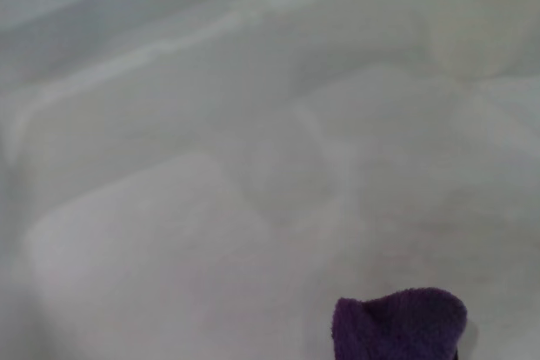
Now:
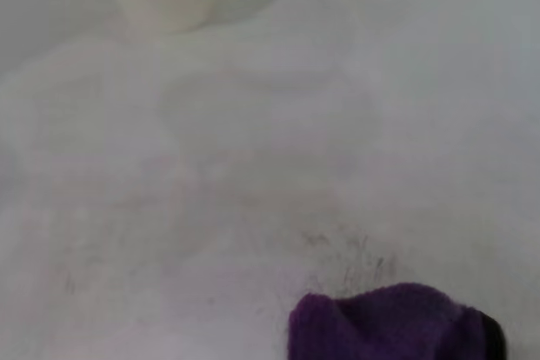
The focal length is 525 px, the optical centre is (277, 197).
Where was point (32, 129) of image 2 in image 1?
[343, 137]
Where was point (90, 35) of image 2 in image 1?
[391, 59]
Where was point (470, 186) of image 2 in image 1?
out of view
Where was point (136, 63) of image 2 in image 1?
[430, 89]
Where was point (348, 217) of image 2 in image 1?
out of view
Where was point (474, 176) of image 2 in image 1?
out of view
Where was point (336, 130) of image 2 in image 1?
out of view
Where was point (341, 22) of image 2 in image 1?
out of view
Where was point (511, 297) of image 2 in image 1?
out of view
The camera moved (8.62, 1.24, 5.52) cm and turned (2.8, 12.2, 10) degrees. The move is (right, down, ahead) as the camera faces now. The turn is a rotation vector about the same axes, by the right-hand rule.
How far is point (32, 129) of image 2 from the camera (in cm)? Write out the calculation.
Match in image 1: (343, 137)
Lens distortion: small
With the camera's turn undone = (343, 137) rotated by (-2.8, -12.2, -10) degrees = (222, 162)
Parallax in x = 222 - 32 = 190 px
Pixels from centre = 222 - 277 = -55 px
Depth = (focal length * move right - pixels from centre * move ahead) / parallax = (525 * 8.62 - (-55) * 5.52) / 190 = (4525.5 - (-303.6)) / 190 = 4829.1 / 190 = 25.4 cm
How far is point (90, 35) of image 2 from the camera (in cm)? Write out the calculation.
Match in image 1: (391, 59)
Lens distortion: small
With the camera's turn undone = (391, 59) rotated by (-2.8, -12.2, -10) degrees = (255, 81)
Parallax in x = 255 - 90 = 165 px
Pixels from centre = 255 - 277 = -22 px
Depth = (focal length * move right - pixels from centre * move ahead) / parallax = (525 * 8.62 - (-22) * 5.52) / 165 = (4525.5 - (-121.44)) / 165 = 4646.94 / 165 = 28.2 cm
